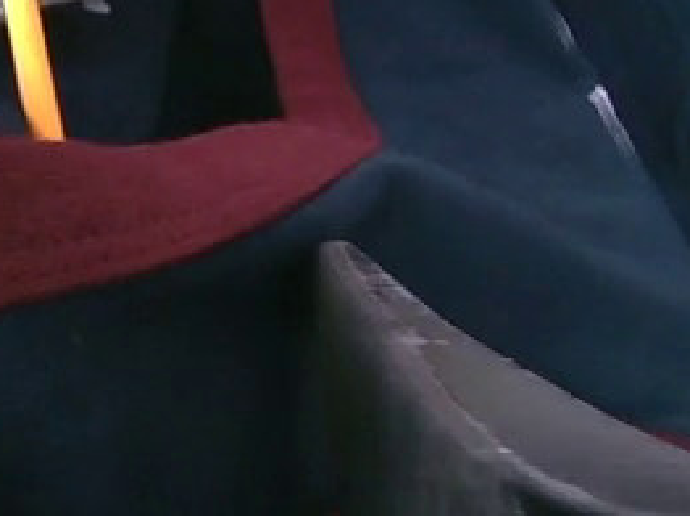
As the crow flies, the surface at (x=662, y=90) to the surface at (x=485, y=369) is 11 in.
Between the surface at (x=649, y=96) and the surface at (x=485, y=369), the more distant from the lens is the surface at (x=649, y=96).
The range from the camera to the surface at (x=59, y=462) is 4 in.
The surface at (x=662, y=90) lies at roughly 14 in from the camera.
